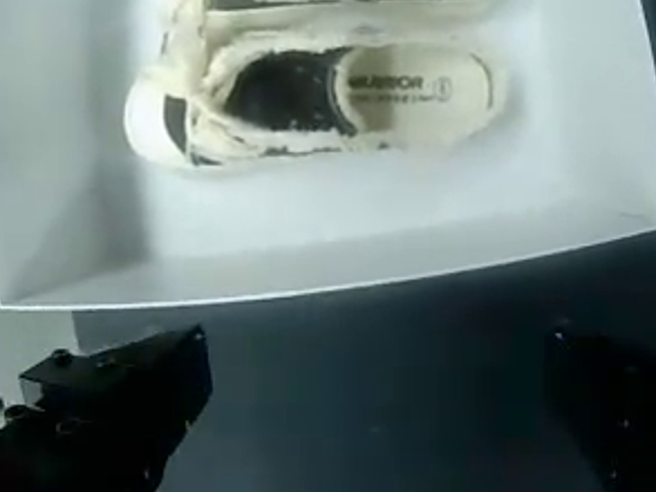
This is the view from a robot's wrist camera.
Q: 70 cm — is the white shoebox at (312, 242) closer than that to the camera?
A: yes
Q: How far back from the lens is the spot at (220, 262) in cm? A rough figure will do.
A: around 34 cm
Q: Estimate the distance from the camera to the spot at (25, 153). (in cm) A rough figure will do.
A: around 26 cm
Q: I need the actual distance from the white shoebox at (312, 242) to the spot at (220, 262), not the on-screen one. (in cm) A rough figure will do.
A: around 7 cm
